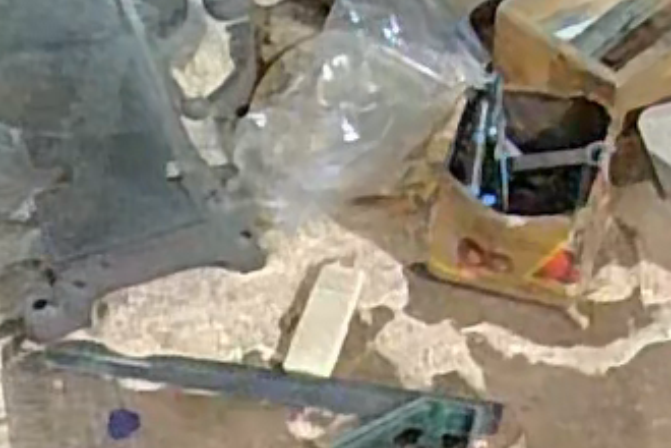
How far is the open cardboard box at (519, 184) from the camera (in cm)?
75.8
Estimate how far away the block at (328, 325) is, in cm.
74.3
